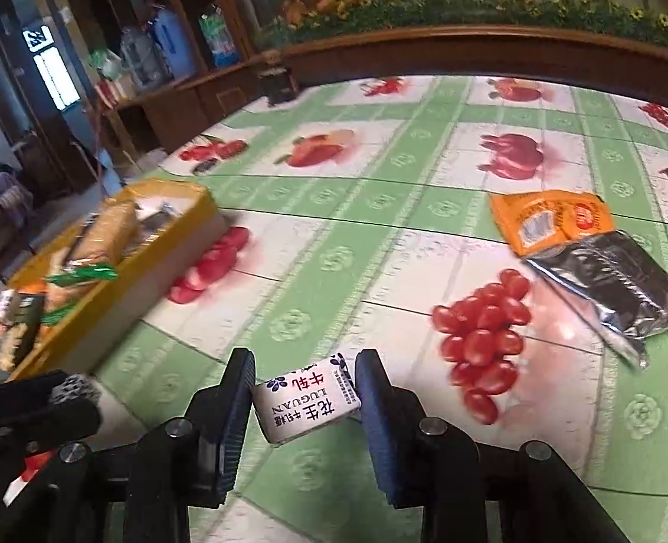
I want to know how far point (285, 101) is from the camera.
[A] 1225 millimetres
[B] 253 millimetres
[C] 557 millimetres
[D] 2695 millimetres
C
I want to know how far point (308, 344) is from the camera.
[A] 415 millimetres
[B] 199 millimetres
B
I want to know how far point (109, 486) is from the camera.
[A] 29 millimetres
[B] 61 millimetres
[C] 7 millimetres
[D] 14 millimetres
B
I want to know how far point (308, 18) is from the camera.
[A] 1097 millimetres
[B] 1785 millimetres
A
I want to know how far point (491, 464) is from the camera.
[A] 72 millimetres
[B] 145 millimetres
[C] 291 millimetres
A
